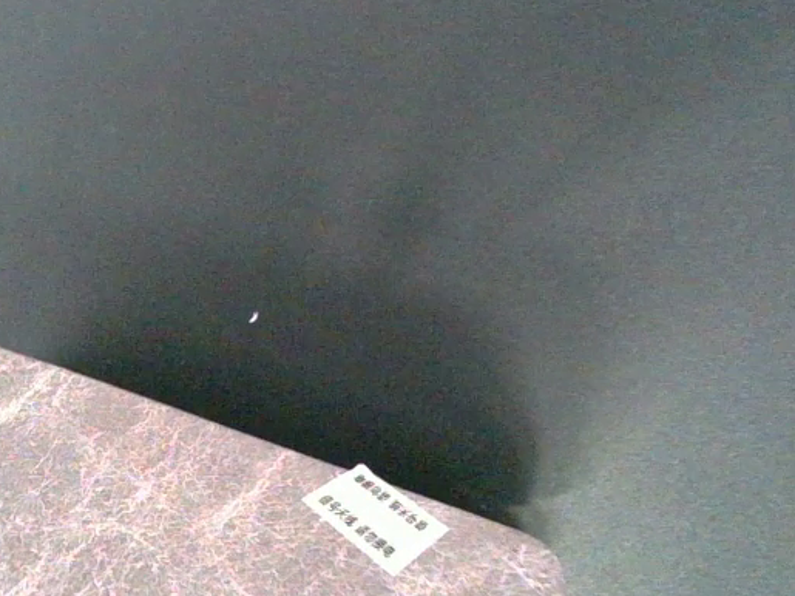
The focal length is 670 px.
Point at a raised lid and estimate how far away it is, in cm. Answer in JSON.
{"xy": [73, 510], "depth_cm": 12.9}
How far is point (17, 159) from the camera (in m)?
0.196
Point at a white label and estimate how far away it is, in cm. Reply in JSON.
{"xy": [375, 518], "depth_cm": 14.0}
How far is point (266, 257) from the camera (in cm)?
18.1
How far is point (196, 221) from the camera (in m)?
0.185
